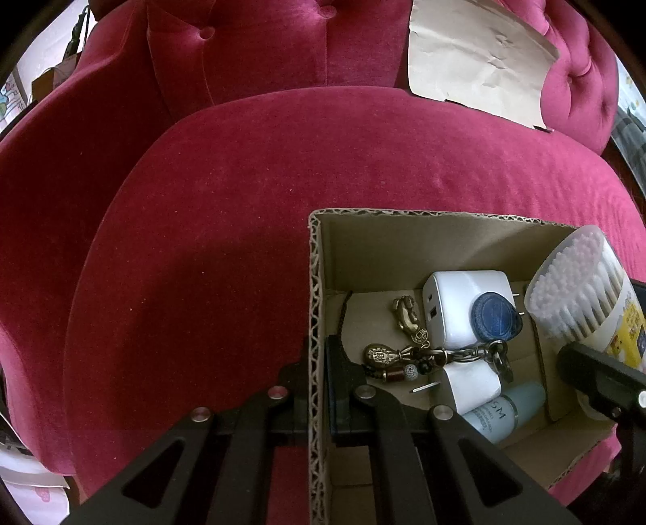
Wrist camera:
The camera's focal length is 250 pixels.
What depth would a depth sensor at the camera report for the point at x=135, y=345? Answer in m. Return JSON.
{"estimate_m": 0.137}
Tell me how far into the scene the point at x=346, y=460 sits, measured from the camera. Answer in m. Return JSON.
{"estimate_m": 0.105}
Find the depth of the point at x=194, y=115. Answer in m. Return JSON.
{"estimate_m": 0.291}
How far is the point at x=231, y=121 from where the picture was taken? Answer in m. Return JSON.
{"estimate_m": 0.258}
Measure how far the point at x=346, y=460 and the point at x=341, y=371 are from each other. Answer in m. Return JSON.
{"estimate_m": 0.063}
